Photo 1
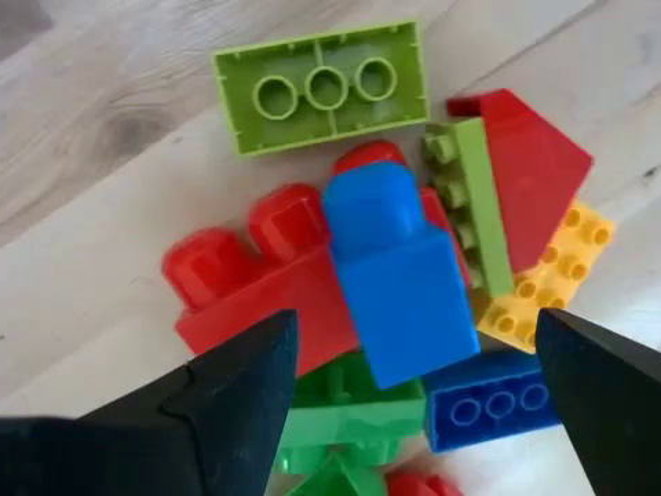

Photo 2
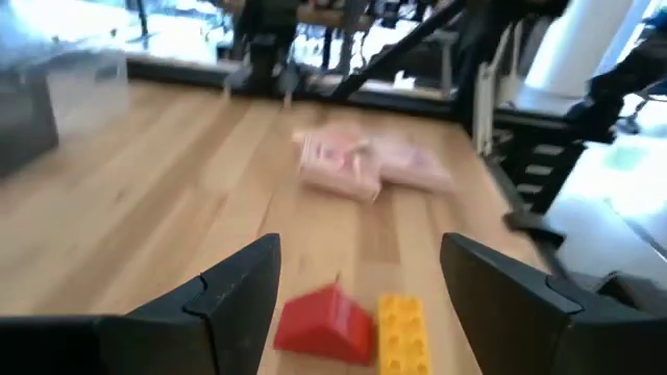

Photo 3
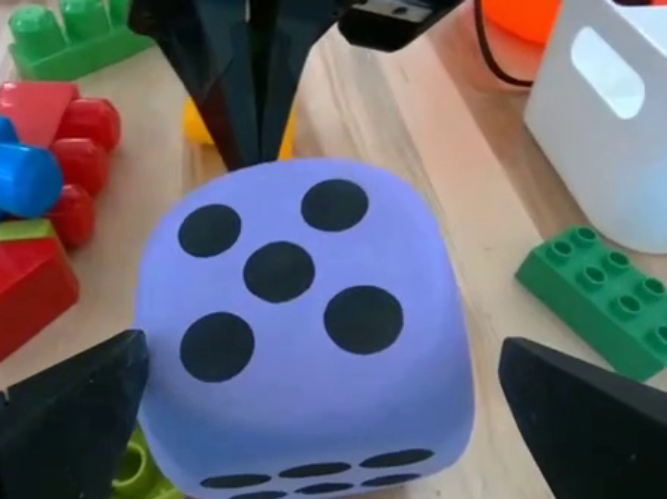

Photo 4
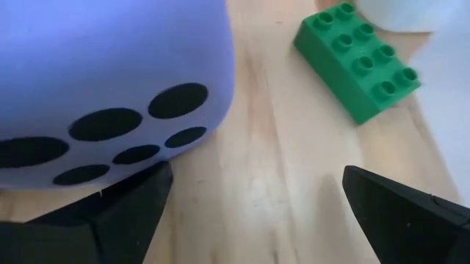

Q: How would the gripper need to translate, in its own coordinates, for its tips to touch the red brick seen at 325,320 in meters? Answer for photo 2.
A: Looks like 0.017 metres left, 0.091 metres down and 0.071 metres forward.
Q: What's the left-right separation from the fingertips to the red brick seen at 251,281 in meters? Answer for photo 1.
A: 0.054 metres left, more or less.
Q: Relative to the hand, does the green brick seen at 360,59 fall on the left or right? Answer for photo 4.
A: I'd say right.
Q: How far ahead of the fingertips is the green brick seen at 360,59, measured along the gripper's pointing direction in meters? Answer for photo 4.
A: 0.021 metres or so.
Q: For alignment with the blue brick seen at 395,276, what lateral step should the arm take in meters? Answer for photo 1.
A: About 0.007 metres left.
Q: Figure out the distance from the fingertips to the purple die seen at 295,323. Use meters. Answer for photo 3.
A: About 0.010 metres.
